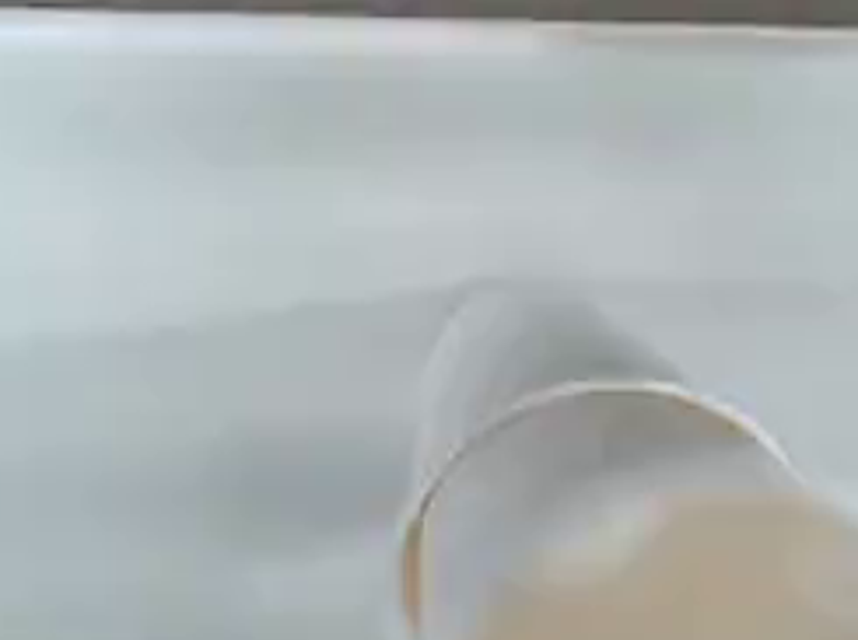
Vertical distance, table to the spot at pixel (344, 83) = 0.0 centimetres.
